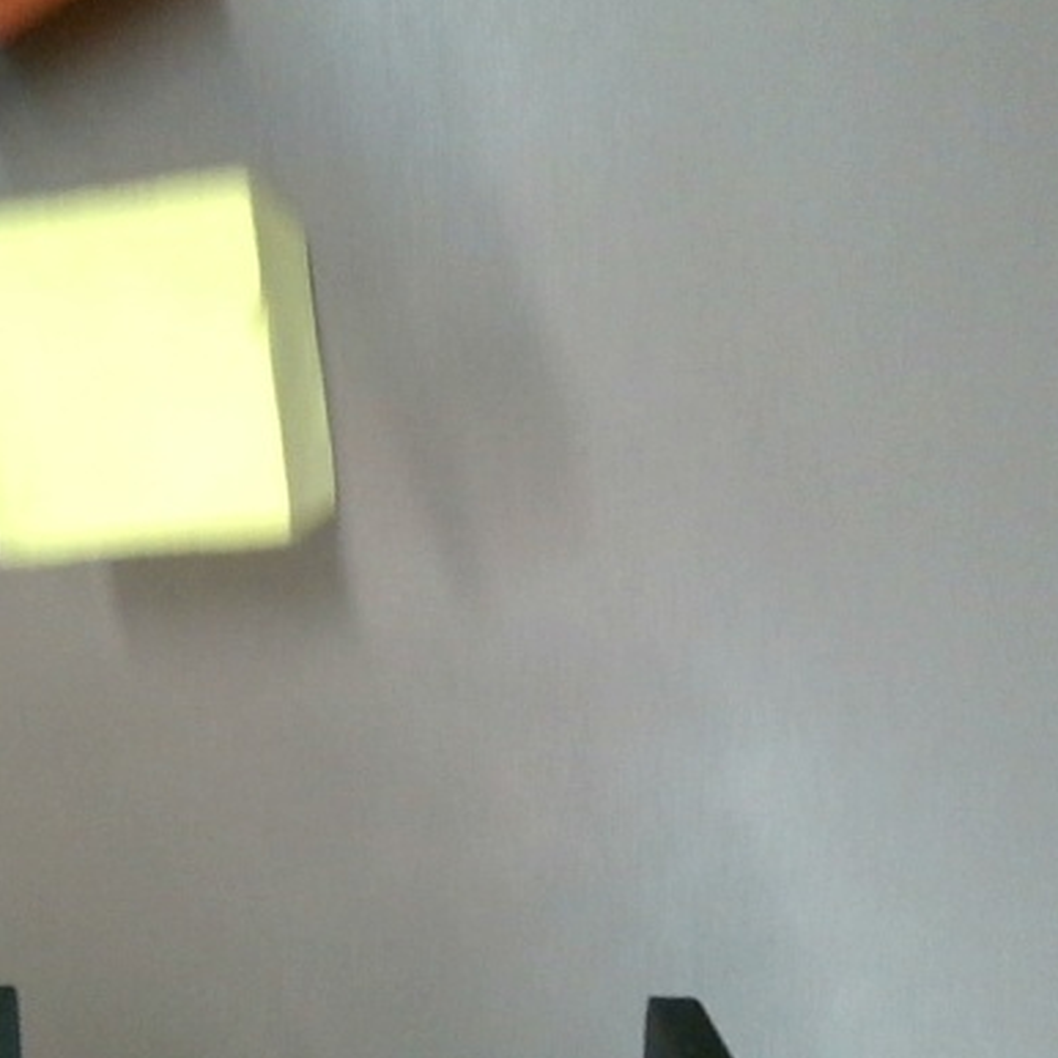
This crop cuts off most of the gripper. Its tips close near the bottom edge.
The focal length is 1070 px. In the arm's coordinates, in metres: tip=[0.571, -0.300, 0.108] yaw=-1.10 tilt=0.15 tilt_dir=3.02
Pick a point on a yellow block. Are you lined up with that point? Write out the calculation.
Yellow block: pixel (138, 343)
Where the gripper would land: (397, 798)
Error right in the image ~ -0.040 m
Error up in the image ~ 0.110 m
Image right, in the arm's axes = (cos(yaw), sin(yaw)) = (cos(-1.10), sin(-1.10)) = (0.454, -0.891)
Image up, in the arm's axes = (-sin(yaw), cos(yaw)) = (0.891, 0.454)
Move = error right * image right + error up * image up = -0.040 * (0.454, -0.891) + 0.110 * (0.891, 0.454) = (0.080, 0.086) m
Goal = tip + move = (0.571, -0.300) + (0.080, 0.086) = (0.651, -0.214) m
Distance to move = sqrt(0.080**2 + 0.086**2) = 0.117 m
Lined up (within 0.02 m)? 0.117 >= 0.02, so no
